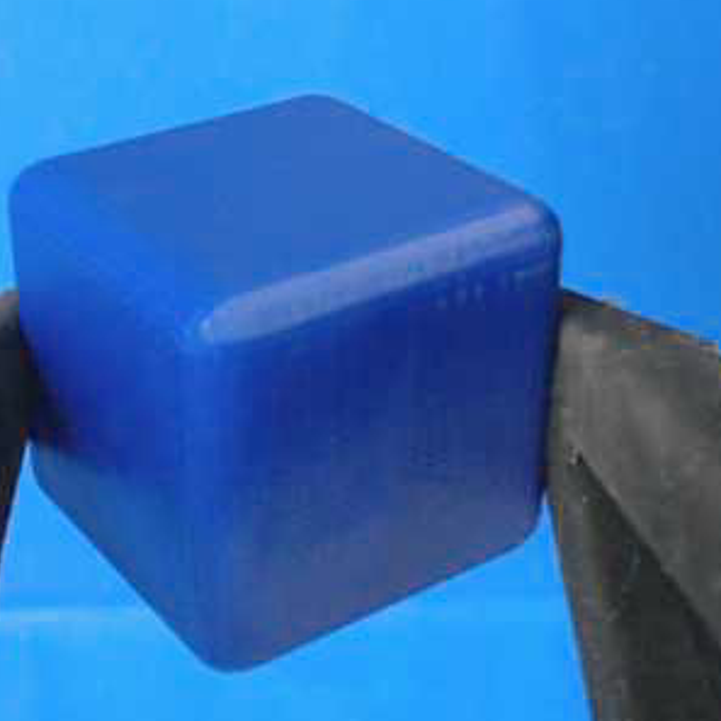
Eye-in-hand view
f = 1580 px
Input: How broad is the cube (mm)? Answer in a sentence.
Output: That'd be about 50 mm.
Input: Could you estimate how far the cube is from the camera (mm)? Tell me briefly.
Output: 119 mm, roughly.
